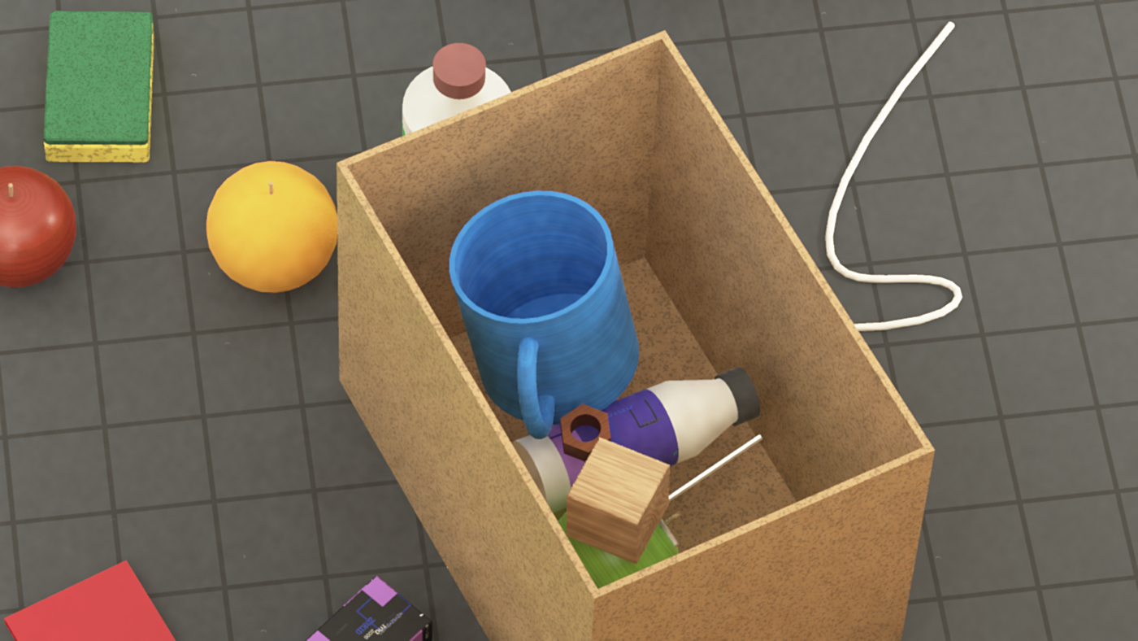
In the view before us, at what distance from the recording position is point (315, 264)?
290.9 centimetres

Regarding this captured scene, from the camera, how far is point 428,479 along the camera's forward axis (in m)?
2.81

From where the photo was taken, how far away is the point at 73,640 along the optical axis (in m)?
2.81

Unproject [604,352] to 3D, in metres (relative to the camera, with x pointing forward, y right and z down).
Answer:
(2.742, 0.019, 0.017)

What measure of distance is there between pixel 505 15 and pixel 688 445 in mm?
387

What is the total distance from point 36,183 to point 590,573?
0.42 metres

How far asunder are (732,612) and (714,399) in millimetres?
157

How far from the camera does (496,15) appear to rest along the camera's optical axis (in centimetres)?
305.5

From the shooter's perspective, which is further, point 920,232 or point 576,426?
point 920,232

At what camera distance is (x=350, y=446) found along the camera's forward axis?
2.89m

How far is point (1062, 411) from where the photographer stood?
2.92 meters

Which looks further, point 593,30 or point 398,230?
point 593,30

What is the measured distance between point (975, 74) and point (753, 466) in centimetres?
31.2

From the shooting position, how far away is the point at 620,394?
2909 mm

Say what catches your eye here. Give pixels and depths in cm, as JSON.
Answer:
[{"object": "sponge", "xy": [98, 86], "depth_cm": 298.8}, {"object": "bottle", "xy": [647, 428], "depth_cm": 277.0}]

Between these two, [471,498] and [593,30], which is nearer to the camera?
[471,498]

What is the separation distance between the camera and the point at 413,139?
2737 millimetres

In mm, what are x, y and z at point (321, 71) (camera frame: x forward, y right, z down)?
(3029, -148, -148)
